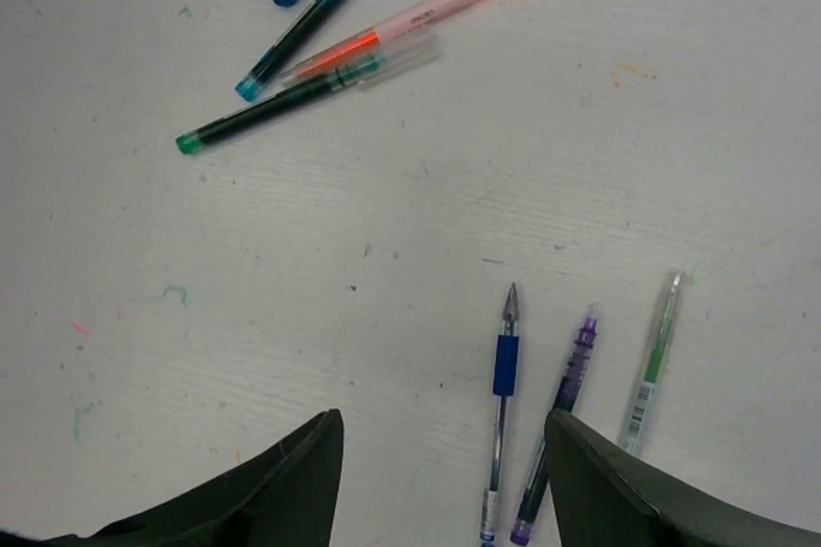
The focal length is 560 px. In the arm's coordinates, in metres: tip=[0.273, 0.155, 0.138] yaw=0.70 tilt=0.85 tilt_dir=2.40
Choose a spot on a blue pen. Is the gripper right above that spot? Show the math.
Blue pen: at (508, 344)
Where the gripper would land: (481, 358)
Offset right in the image ≈ 0.013 m
Offset up in the image ≈ 0.008 m
Image right, in the arm's axes = (cos(yaw), sin(yaw)) = (cos(0.70), sin(0.70)) = (0.765, 0.644)
Image up, in the arm's axes = (-sin(yaw), cos(yaw)) = (-0.644, 0.765)
Move = offset right × image right + offset up × image up = 0.013 × (0.765, 0.644) + 0.008 × (-0.644, 0.765) = (0.005, 0.014) m
New position = tip + move = (0.273, 0.155) + (0.005, 0.014) = (0.278, 0.169) m
Length of the move = √(0.005² + 0.014²) = 0.015 m
Lined up (within 0.02 m)? 0.015 < 0.02, so yes
